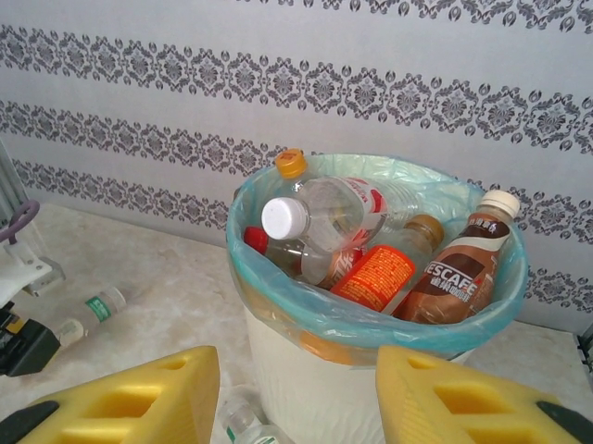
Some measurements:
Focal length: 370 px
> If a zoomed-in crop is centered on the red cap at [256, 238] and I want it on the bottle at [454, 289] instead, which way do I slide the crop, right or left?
right
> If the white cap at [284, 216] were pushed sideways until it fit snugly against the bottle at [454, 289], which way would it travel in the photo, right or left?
right
